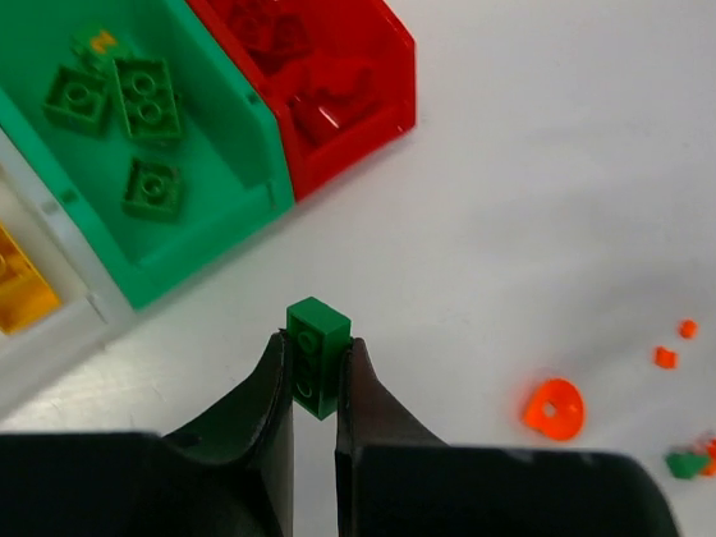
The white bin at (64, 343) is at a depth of 26.0cm.
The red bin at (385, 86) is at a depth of 36.9cm.
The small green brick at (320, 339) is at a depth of 12.6cm.
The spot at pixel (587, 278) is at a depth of 44.8cm.
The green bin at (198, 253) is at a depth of 29.6cm.
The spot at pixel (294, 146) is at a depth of 30.8cm.
